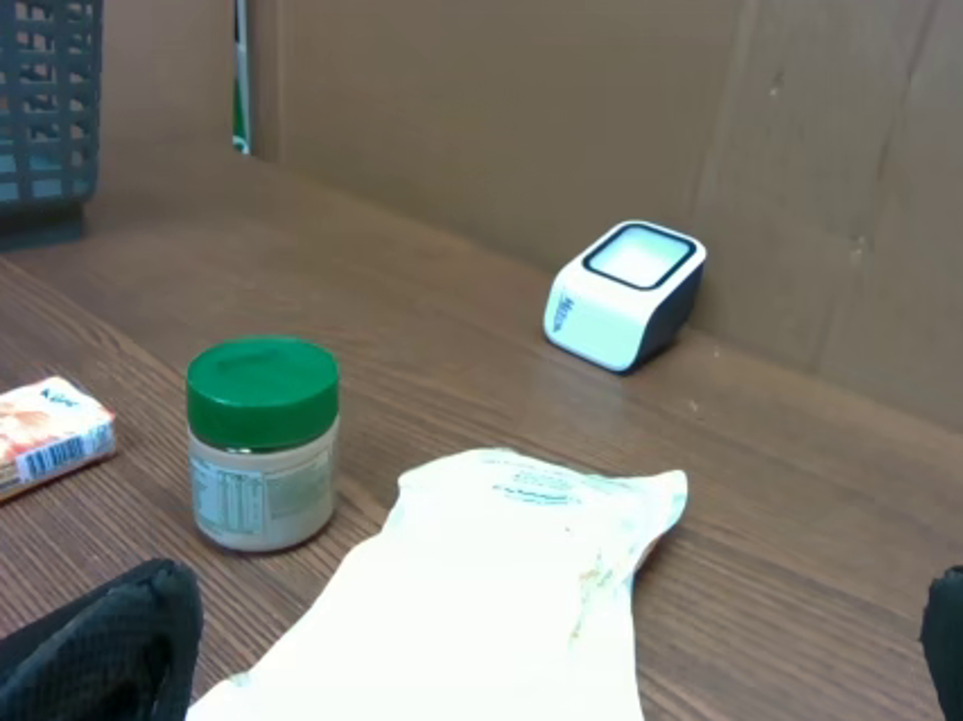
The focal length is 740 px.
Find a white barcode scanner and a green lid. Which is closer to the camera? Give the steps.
White barcode scanner: at (622, 290), depth ≈ 57.0 cm
Green lid: at (261, 378), depth ≈ 32.8 cm
Depths: 32.8 < 57.0
Closer to the camera: green lid
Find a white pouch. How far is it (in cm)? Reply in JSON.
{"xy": [462, 640], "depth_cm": 28.9}
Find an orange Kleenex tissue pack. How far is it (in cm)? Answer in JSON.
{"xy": [14, 439], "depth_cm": 35.4}
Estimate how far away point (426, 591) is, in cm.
30.9
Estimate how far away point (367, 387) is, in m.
0.497
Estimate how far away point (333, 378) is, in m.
0.340
